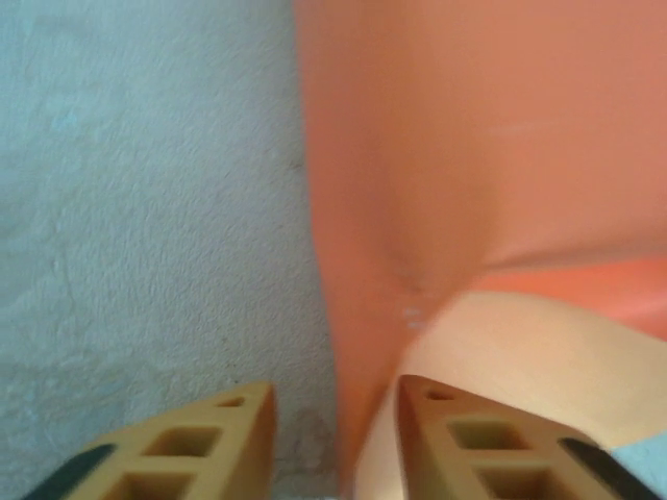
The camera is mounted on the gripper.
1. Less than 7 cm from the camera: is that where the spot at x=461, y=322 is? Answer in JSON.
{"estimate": false}
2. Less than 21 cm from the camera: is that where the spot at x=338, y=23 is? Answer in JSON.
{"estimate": true}
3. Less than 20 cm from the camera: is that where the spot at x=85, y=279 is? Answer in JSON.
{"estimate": true}
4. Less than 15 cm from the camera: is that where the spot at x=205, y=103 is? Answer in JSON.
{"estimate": true}
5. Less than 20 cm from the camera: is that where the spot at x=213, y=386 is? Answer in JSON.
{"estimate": true}
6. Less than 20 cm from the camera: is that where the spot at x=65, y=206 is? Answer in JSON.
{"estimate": true}
